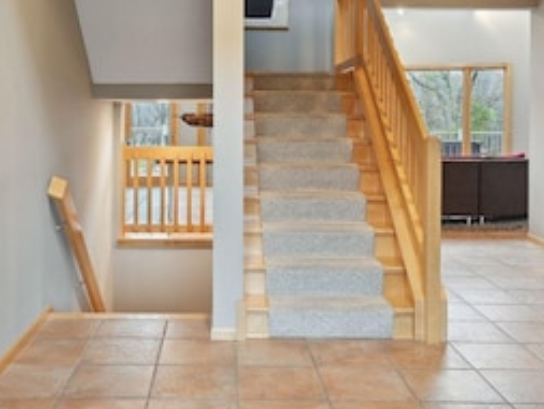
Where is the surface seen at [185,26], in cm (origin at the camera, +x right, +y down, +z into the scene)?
(-68, -139, 540)

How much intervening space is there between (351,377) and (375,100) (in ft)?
8.24

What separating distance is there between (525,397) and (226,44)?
91.2 inches

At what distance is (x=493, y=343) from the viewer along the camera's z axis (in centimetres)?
430

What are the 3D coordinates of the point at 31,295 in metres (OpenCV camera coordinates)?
(-1.43, 0.53, 4.15)

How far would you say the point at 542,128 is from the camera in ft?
24.9

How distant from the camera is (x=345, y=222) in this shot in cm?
490

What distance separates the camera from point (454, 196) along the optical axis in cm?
896

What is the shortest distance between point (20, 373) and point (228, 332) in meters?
1.20

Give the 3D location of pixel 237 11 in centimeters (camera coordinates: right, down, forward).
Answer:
(-20, -112, 403)

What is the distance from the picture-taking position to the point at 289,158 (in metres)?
5.50

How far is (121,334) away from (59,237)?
1088 millimetres

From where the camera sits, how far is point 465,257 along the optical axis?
685 centimetres

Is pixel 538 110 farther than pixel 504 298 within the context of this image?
Yes

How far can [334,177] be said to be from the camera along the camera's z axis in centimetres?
522

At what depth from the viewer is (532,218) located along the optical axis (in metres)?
7.79

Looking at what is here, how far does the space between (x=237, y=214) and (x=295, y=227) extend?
743 mm

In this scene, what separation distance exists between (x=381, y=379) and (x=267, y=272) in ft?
3.37

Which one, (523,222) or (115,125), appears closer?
(115,125)

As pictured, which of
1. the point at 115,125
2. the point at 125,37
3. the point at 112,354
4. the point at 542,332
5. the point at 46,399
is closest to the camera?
the point at 46,399

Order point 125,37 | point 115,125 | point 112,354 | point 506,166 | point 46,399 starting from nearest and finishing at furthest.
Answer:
point 46,399, point 112,354, point 125,37, point 115,125, point 506,166

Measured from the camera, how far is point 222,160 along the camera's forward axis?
4.05m

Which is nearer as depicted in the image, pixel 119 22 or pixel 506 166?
pixel 119 22
